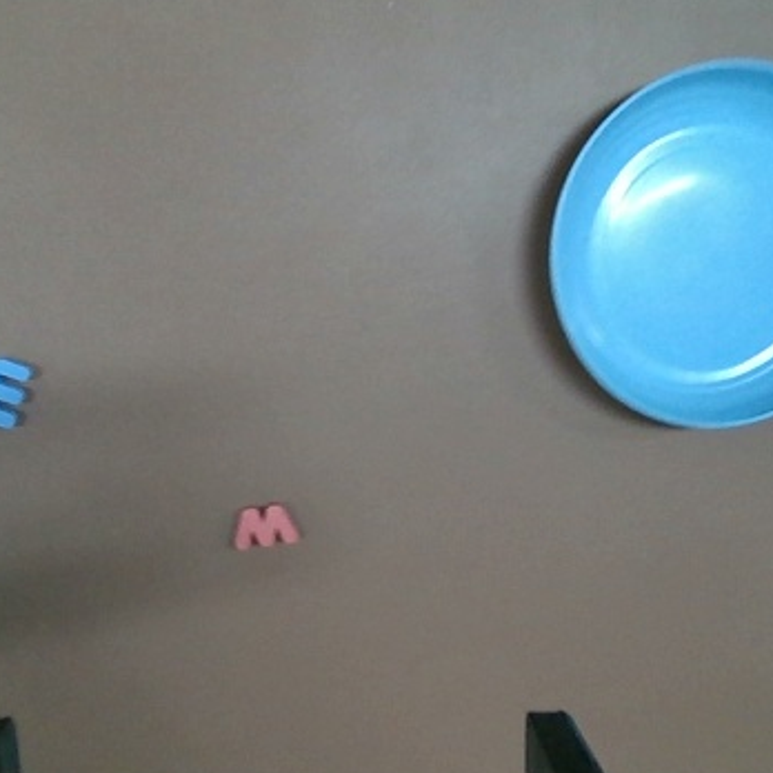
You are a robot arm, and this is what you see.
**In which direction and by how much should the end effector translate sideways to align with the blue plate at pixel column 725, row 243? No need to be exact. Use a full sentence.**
The horizontal offset in the image from the tool tip to the blue plate at pixel column 725, row 243 is 0.24 meters to the right.

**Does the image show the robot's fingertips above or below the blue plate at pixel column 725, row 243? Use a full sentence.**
In the image, the robot's fingertips are below the blue plate at pixel column 725, row 243.

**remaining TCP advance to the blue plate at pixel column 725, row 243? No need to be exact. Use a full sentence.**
The axial distance from the jaws to the blue plate at pixel column 725, row 243 is 0.34 meters.

